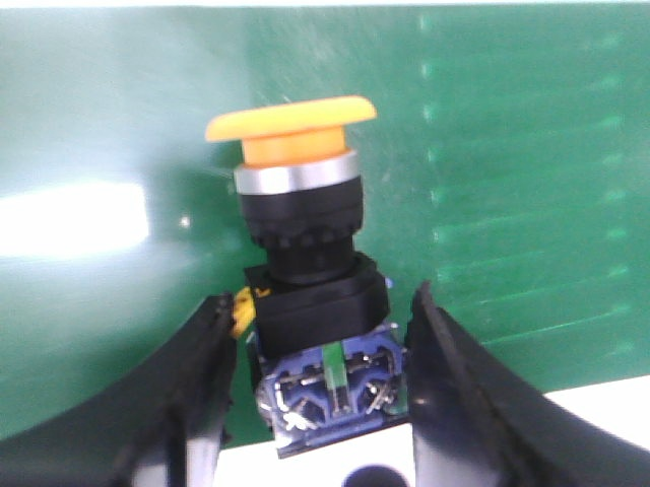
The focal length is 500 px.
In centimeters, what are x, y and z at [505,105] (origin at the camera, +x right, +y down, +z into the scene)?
(6.5, -4.2, 18.2)

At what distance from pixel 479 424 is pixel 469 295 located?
0.116 metres

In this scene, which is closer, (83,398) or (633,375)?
(83,398)

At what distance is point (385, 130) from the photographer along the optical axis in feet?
0.575

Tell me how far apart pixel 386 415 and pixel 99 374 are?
0.096m

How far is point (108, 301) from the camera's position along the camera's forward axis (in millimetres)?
163

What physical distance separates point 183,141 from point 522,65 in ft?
0.402

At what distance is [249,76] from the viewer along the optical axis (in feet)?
0.542

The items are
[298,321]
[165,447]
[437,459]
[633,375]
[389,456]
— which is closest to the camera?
[165,447]

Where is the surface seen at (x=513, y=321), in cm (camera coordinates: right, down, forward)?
(7.1, 3.8, 19.0)

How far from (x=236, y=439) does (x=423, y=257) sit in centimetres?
9.2

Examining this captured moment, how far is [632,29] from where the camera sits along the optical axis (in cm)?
18.6

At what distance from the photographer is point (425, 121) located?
0.178 m

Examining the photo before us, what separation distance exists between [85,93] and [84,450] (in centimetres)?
12.5

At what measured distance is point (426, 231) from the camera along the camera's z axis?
7.13 inches

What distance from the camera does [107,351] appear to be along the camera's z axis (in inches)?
6.45

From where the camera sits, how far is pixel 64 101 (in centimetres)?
15.5

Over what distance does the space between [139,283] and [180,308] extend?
0.61 inches

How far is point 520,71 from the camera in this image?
0.181 meters

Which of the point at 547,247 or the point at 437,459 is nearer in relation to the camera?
the point at 437,459

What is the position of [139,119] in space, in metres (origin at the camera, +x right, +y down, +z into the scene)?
(-0.059, -0.032, 0.160)

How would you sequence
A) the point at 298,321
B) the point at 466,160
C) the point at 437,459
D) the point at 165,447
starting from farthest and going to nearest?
the point at 466,160
the point at 298,321
the point at 437,459
the point at 165,447

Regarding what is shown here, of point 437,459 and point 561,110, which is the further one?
point 561,110
